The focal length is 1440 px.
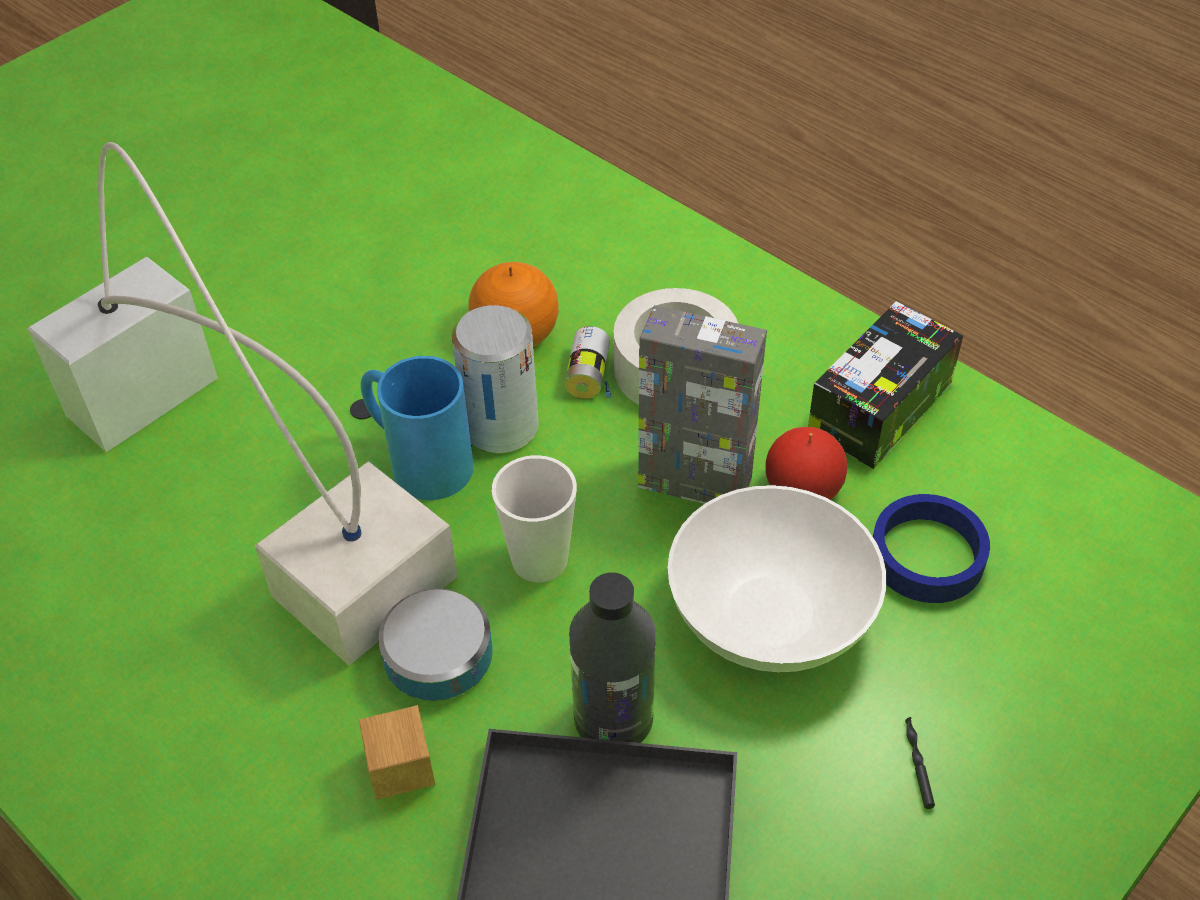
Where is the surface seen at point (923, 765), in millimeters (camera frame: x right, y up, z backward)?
(235, -229, -1044)

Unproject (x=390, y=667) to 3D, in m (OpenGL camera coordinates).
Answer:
(-0.157, -0.163, -1.077)

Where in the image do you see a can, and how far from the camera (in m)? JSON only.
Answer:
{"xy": [497, 377], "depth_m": 1.175}

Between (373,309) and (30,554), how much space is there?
1.259ft

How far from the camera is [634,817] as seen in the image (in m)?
1.026

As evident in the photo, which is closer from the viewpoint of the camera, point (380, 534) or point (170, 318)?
point (380, 534)

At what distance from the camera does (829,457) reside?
1.169m

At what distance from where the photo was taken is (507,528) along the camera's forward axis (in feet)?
3.642

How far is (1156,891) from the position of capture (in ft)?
5.499

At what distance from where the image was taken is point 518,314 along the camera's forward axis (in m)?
1.190

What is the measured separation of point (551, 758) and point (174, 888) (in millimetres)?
278

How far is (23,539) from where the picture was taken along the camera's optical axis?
1.199 meters

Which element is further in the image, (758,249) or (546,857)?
(758,249)

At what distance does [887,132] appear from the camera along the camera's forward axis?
2609 mm

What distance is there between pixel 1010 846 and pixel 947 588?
0.208 m

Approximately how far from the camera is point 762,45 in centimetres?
279.1

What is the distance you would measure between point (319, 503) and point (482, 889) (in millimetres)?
326

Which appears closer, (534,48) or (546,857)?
(546,857)
